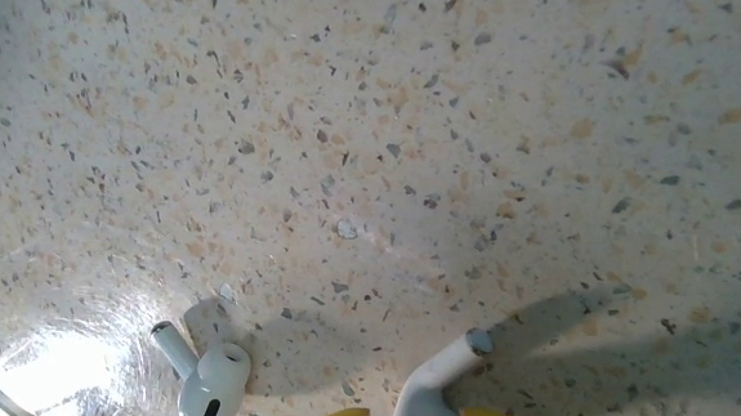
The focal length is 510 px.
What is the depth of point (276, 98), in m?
0.106
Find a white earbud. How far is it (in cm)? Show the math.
Location: (215, 378)
Edges: (183, 378), (247, 356)
Apparent size = √((247 − 183)² + (378 − 356)²) = 68 px
Physical size ≈ 1.7 cm
Depth = focal length × physical size ÷ apparent size = 510 × 1.7 ÷ 68 = 12.8 cm
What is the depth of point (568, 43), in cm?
8.1
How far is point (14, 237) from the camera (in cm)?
16.1
